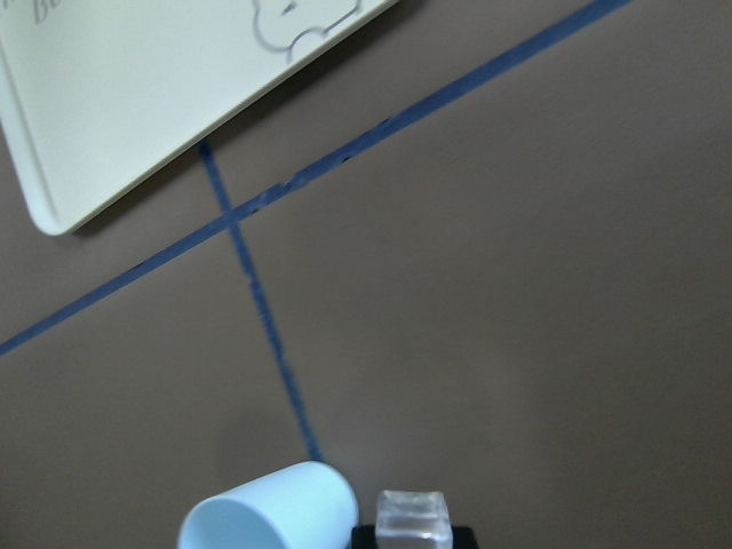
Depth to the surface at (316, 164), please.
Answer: I'd estimate 33.7 cm.
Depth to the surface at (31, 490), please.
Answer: I'd estimate 46.6 cm.
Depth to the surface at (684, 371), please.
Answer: I'd estimate 25.5 cm.
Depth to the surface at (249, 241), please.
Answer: I'd estimate 36.0 cm.
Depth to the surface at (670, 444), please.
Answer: I'd estimate 25.8 cm.
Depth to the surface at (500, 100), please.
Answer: I'd estimate 28.8 cm.
